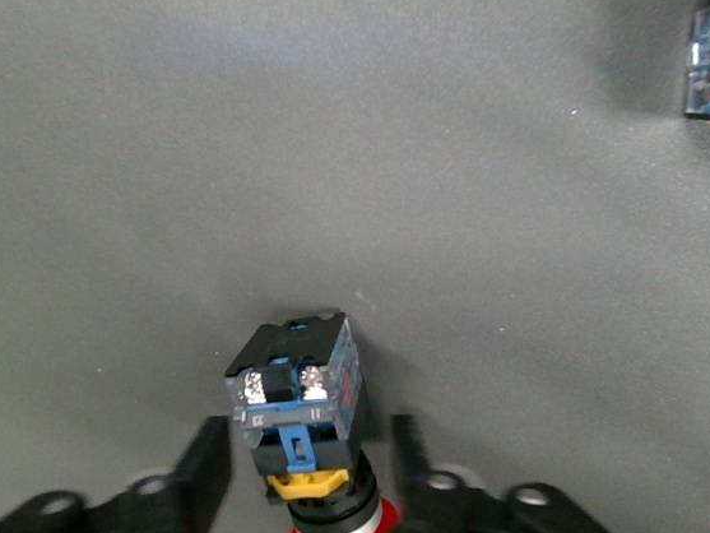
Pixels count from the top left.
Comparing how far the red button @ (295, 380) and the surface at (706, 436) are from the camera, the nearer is the red button @ (295, 380).
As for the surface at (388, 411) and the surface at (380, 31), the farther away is the surface at (388, 411).
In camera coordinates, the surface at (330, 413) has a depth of 12.5 cm.
